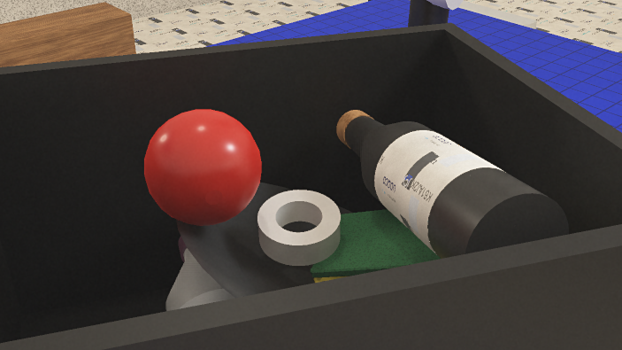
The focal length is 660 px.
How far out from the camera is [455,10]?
4.348 ft

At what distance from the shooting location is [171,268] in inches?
22.97

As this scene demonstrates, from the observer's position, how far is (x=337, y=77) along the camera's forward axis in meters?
0.540

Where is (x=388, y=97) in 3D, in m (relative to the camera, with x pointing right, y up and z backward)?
(0.066, 0.065, -0.565)

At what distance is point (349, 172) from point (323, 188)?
2.8cm

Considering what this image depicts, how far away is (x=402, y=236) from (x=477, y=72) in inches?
6.05

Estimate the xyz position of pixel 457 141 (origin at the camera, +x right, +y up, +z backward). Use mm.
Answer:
(122, 28, -553)

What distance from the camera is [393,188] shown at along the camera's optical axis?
0.406 meters

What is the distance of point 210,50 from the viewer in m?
0.500

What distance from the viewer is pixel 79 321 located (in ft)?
1.818

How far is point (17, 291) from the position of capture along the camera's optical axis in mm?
547

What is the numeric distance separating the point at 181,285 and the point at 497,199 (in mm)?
216

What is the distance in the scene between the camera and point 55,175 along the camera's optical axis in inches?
19.91

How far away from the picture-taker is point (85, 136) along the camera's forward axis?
1.632 feet

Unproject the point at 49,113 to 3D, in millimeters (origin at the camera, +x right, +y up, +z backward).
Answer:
(-192, 45, -480)

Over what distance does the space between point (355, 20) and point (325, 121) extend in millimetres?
750
